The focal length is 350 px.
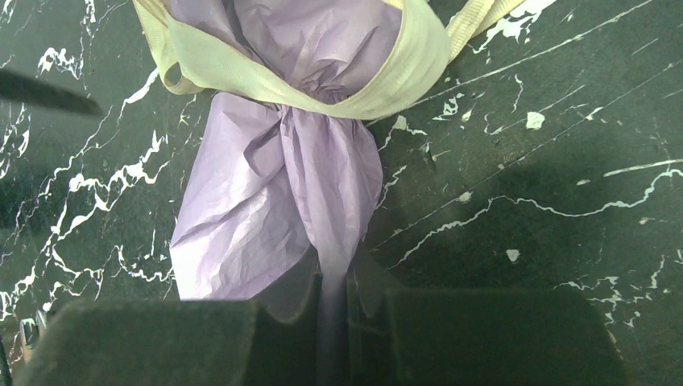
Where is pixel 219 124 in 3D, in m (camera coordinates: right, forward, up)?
(-0.044, 0.125, 0.026)

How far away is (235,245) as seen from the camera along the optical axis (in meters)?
0.13

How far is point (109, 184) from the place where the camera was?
9.42 inches

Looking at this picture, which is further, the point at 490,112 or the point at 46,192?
the point at 46,192

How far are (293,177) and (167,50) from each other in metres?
0.13

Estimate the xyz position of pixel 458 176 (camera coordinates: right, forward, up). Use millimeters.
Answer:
(45, 135, 8)

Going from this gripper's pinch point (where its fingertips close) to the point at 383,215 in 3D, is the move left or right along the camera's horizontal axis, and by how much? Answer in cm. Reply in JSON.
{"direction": "right", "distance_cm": 2.6}

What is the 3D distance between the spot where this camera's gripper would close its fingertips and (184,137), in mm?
114

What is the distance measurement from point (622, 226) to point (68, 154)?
33.8 centimetres

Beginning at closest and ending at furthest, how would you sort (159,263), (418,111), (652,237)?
(652,237) < (418,111) < (159,263)

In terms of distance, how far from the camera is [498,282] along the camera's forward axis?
129mm

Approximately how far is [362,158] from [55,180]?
275mm

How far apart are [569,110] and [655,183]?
34mm

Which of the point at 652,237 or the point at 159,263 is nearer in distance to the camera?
the point at 652,237

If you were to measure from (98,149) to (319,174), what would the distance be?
0.697ft

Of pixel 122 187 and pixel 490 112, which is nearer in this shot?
pixel 490 112

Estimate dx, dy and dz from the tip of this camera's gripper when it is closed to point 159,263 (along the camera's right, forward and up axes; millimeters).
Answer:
(-106, 67, -24)

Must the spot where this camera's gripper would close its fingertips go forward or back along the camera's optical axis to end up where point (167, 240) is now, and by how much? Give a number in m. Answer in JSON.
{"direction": "forward", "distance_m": 0.063}

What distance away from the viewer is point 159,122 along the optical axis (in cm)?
21.5

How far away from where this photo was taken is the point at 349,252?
108 millimetres

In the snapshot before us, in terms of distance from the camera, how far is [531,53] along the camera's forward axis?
0.12m

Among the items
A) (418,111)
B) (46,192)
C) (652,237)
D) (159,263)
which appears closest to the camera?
(652,237)

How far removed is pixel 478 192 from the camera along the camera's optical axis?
0.13 meters

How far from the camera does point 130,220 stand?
0.752 feet

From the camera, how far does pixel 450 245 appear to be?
136mm

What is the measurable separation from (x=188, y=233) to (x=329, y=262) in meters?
0.06

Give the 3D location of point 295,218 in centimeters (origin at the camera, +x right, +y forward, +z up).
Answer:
(-1.8, 13.5, -0.8)
